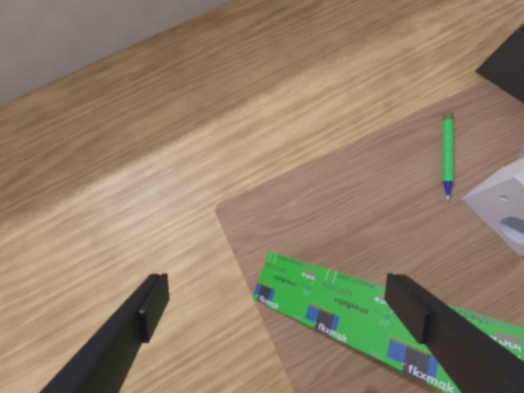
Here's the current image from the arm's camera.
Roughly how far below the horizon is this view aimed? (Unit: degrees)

72

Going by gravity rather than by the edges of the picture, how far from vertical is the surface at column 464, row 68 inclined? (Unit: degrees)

90

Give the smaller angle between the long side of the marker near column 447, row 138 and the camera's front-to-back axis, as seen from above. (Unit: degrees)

13

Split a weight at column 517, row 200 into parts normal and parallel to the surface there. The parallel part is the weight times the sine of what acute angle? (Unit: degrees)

90

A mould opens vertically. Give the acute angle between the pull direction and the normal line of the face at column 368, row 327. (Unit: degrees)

36

